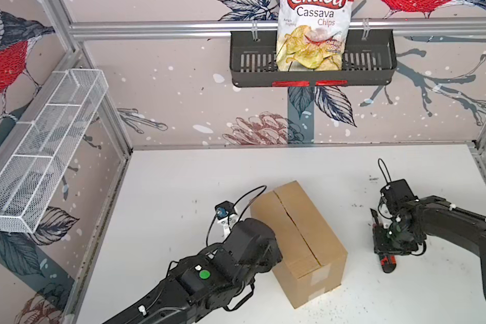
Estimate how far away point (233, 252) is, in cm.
57.9
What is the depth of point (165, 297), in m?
0.508
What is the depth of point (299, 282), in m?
0.765
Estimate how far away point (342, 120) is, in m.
1.221
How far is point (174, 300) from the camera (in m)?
0.507
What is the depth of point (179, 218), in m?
1.066
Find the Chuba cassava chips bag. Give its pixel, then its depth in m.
(305, 45), 0.890 m
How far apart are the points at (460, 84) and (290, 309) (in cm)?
80.9
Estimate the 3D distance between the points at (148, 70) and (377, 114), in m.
0.711
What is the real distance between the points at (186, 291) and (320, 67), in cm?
60.2
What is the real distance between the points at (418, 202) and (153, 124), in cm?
86.5
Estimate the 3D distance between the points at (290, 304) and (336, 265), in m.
0.187
